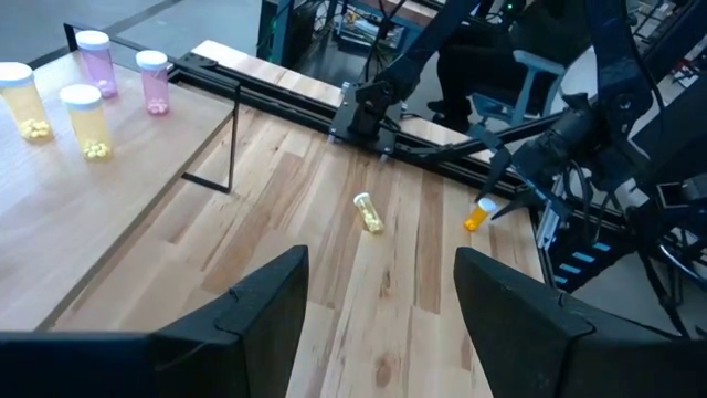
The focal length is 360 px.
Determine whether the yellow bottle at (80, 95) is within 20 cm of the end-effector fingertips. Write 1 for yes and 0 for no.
0

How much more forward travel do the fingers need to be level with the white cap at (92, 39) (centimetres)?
27.5

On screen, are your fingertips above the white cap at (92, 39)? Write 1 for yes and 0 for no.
0

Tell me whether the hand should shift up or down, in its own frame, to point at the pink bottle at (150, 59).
up

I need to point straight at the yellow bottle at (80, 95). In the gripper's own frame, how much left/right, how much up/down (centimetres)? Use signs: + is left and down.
(+23.1, -3.9)

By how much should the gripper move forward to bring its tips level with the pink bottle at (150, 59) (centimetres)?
27.6

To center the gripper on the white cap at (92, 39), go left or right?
left

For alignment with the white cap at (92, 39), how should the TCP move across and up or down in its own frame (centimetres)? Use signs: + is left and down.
(+26.4, -8.6)

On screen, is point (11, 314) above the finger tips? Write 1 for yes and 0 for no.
0

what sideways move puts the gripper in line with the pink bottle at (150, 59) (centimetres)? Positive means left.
+21.1

